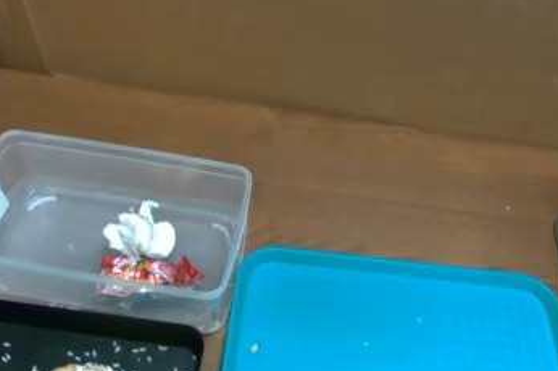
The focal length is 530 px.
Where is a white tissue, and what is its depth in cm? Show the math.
Location: (141, 237)
Opposite edges: (118, 250), (165, 222)
Span in pixels = sqrt((165 - 118)**2 + (250 - 222)**2) = 55 px
Real span ~ 6.5 cm
Depth = focal length * real span / span in pixels = 530 * 6.5 / 55 = 62.6 cm
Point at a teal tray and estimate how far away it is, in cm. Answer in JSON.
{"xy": [399, 358], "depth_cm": 61.1}
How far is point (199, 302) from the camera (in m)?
0.530
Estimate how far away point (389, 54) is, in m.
0.754
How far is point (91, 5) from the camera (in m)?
0.762
